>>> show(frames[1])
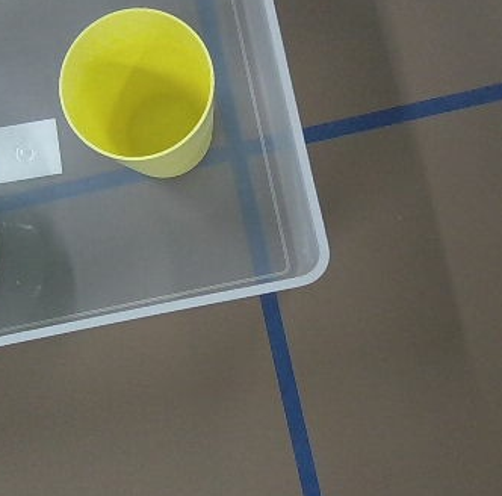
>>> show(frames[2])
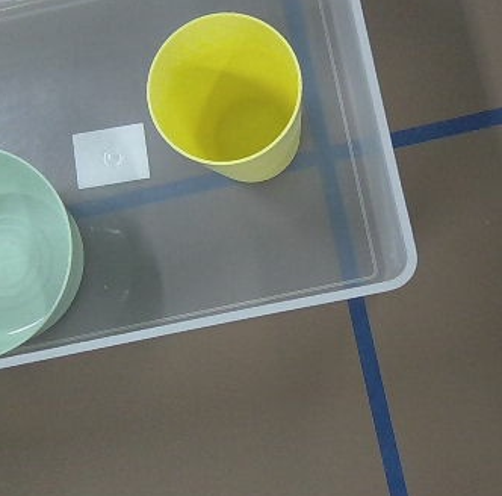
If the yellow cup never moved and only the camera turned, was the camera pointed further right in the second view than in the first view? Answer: no
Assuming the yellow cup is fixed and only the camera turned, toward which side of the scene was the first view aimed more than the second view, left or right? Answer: right
